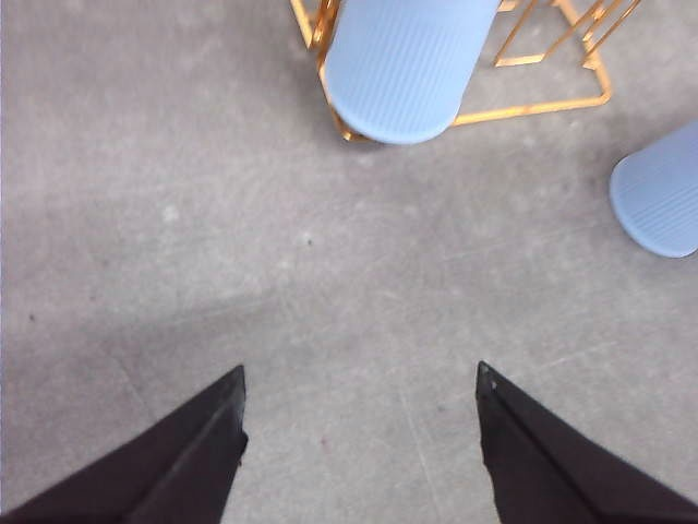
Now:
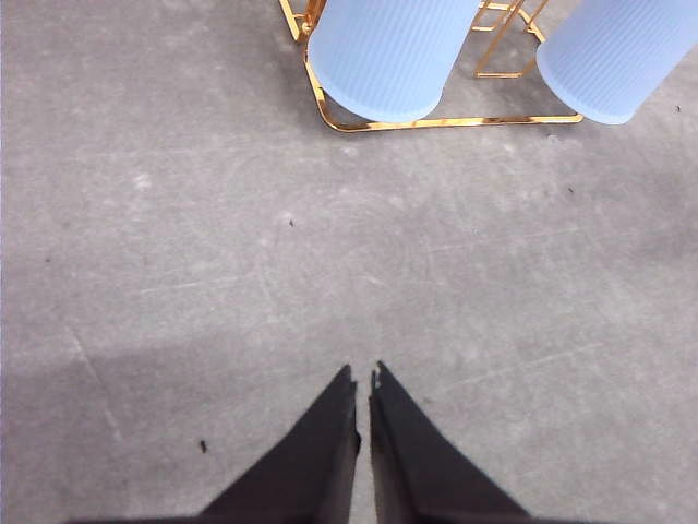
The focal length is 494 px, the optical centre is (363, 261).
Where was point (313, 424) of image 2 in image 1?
on the gripper
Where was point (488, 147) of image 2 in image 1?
[505, 143]
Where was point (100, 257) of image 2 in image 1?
[138, 291]
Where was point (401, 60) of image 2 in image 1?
[409, 88]
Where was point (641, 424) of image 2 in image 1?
[651, 420]
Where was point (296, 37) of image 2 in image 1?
[308, 44]
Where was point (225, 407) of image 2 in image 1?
[256, 425]
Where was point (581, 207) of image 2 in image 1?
[602, 200]
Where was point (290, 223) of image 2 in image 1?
[309, 242]
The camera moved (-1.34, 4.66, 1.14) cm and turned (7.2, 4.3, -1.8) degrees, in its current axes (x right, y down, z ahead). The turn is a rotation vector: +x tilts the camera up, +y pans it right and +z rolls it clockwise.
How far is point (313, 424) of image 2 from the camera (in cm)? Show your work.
In image 1: it moves with the camera, so can't triangulate
Depth ~ 9.5 cm
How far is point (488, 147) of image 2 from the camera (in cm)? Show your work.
In image 1: (505, 143)
Lens distortion: small
With the camera's turn undone = (505, 143) rotated by (-7.2, -4.3, 1.8) degrees = (466, 212)
Parallax in y = 212 - 147 = 65 px
Pixels from centre = 212 - 261 = -49 px
Depth = (focal length * move down - pixels from centre * move ahead) / parallax = (494 * 4.66 - (-49) * 1.14) / 65 = (2302.04 - (-55.86)) / 65 = 2357.9 / 65 = 36.3 cm
